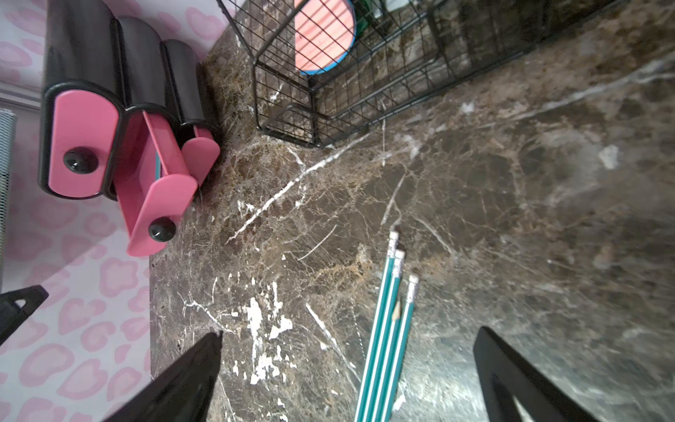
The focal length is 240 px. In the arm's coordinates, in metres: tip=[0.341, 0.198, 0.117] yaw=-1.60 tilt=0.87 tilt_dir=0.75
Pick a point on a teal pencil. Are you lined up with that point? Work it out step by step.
Teal pencil: pixel (387, 271)
Spot straight below the gripper: (433, 299)
Error right in the picture ≈ -0.032 m
Error up in the picture ≈ 0.016 m
Picture right, in the arm's axes = (cos(yaw), sin(yaw)) = (cos(-1.60), sin(-1.60)) = (-0.029, -1.000)
Picture up, in the arm's axes = (-sin(yaw), cos(yaw)) = (1.000, -0.029)
Move = error right × picture right + error up × picture up = -0.032 × (-0.029, -1.000) + 0.016 × (1.000, -0.029) = (0.017, 0.032) m
Target = tip + move = (0.341, 0.198) + (0.017, 0.032) = (0.358, 0.230) m
Distance to move = √(0.017² + 0.032²) = 0.036 m
Lined up (within 0.02 m)? 0.036 ≥ 0.02, so no
